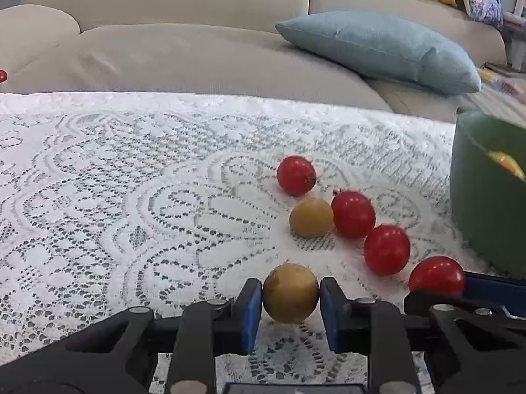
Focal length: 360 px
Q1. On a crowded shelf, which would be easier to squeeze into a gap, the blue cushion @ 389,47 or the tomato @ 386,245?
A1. the tomato

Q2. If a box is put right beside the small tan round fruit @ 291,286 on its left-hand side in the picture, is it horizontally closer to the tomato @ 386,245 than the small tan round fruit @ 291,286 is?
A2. no

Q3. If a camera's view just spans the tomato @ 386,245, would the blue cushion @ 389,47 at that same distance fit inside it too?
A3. no

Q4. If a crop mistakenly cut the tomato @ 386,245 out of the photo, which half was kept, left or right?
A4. left

